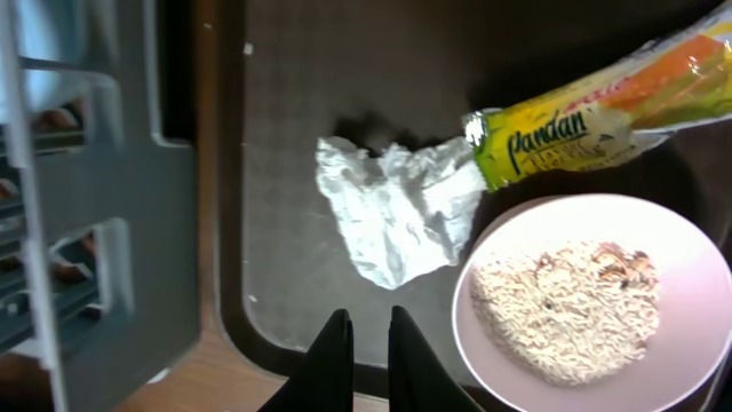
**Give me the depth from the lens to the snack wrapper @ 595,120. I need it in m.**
0.180 m

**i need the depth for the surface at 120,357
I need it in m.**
0.206 m

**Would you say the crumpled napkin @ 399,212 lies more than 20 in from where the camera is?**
No

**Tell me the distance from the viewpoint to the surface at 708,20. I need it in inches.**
6.5 in

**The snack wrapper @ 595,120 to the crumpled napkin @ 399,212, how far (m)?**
0.106 m

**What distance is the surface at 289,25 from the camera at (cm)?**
20.8 cm

